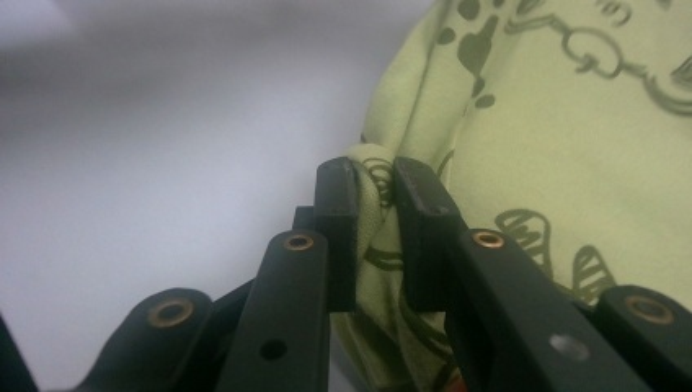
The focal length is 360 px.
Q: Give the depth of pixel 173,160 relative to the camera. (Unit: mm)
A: 138 mm
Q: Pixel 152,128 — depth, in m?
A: 0.146 m
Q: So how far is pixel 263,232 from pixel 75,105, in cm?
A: 10.4 cm
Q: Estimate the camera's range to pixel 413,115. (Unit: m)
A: 0.124 m
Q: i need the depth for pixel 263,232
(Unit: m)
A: 0.122 m
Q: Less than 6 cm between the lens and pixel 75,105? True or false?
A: False
